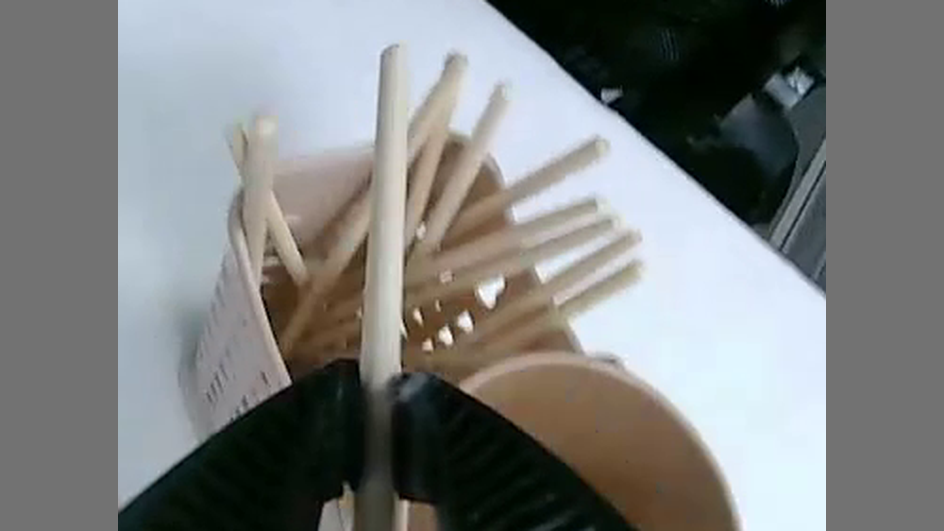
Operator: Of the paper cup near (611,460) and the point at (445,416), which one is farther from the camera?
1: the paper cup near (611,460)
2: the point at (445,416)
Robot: 1
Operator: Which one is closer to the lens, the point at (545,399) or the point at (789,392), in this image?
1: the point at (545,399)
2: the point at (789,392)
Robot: 1
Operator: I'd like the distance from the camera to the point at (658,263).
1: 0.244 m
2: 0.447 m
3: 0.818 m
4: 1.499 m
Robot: 2
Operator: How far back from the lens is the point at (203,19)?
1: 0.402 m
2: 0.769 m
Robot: 1
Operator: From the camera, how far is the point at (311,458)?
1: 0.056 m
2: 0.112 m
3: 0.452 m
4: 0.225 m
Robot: 2
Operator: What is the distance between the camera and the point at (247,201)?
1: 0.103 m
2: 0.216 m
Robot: 2
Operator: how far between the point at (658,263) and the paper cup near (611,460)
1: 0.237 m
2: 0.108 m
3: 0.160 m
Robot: 1
